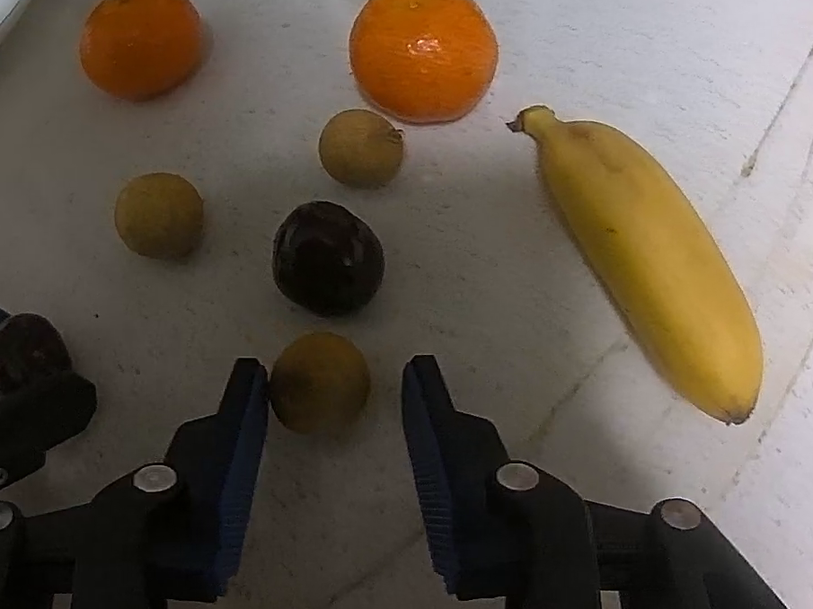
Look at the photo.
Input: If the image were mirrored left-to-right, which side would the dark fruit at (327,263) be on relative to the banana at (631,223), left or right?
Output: Right.
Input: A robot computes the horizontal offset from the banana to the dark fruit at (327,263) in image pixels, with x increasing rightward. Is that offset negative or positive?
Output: Negative.
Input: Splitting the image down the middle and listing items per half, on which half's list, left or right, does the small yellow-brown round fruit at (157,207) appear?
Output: Left.
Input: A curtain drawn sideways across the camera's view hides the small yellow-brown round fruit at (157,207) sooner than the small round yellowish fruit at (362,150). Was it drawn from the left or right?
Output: Left.
